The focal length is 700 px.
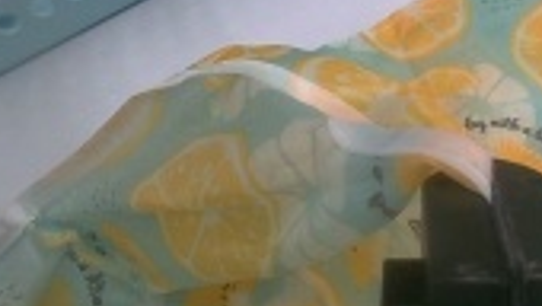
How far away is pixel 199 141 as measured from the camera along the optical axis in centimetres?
18.8

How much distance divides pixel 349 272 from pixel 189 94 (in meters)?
0.078

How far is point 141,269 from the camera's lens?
230 millimetres

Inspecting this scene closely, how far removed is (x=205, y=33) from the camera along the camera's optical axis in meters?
0.320

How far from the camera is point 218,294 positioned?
238 millimetres

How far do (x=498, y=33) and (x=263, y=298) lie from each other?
5.57 inches

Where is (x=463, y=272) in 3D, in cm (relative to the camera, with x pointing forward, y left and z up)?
(8.1, -2.3, -1.4)

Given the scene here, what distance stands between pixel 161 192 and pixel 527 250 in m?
0.133

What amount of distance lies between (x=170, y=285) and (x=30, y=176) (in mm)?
89

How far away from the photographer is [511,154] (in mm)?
241

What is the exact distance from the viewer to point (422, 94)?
0.879 ft

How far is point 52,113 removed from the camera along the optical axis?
31.0 cm

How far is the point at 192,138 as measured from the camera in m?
0.190

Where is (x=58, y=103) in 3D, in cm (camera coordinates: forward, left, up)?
(31.3, 8.5, 2.0)

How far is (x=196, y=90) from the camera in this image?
7.38 inches

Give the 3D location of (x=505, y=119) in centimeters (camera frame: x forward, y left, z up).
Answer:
(25.0, -8.8, 1.3)

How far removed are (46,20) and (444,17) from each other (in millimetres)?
168

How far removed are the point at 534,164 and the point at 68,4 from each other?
20.7 cm
